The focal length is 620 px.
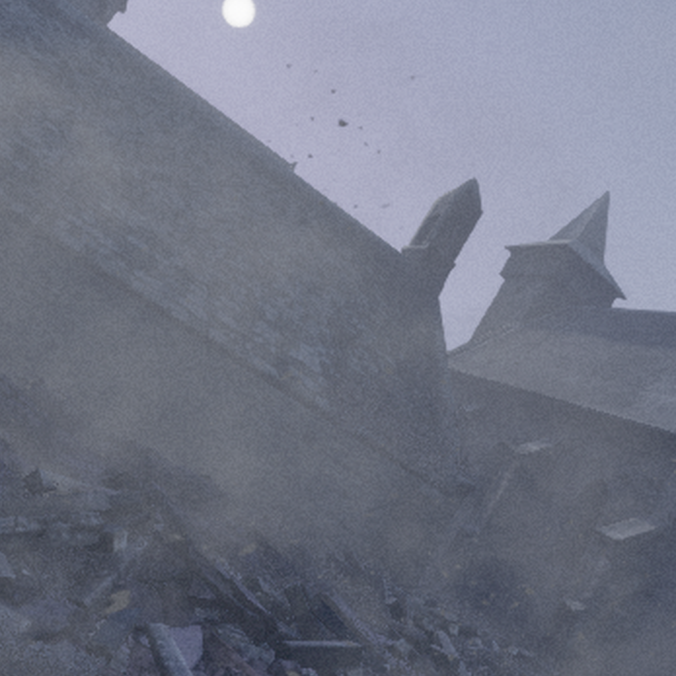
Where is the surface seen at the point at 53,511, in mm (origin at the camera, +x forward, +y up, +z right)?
(6478, -1724, -2909)

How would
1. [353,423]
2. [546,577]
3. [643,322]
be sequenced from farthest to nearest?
1. [643,322]
2. [546,577]
3. [353,423]

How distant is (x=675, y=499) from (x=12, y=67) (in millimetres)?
19653

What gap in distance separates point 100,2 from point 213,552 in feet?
95.3

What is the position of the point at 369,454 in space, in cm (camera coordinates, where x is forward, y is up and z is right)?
(1574, -275, 73)

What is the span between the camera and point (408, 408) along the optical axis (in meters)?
17.4

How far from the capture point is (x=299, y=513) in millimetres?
15214

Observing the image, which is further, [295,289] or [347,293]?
[347,293]

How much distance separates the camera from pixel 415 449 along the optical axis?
16.2m

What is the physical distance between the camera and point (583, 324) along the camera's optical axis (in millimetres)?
27256

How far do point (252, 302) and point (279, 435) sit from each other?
3.27 m

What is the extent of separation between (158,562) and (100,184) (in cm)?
992

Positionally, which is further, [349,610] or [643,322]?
[643,322]

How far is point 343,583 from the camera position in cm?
1220

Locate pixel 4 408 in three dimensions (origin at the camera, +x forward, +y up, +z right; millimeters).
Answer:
(7824, -842, -4203)

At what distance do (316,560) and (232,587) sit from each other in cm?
505

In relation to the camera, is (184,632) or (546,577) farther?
(546,577)

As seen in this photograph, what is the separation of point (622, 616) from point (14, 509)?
14.7 metres

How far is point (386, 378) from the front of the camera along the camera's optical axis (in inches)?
661

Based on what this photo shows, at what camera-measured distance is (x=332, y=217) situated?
20.9 metres

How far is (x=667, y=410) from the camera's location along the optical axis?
60.2ft

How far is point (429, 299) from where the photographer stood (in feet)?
71.8

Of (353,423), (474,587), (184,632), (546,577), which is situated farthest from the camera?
(474,587)
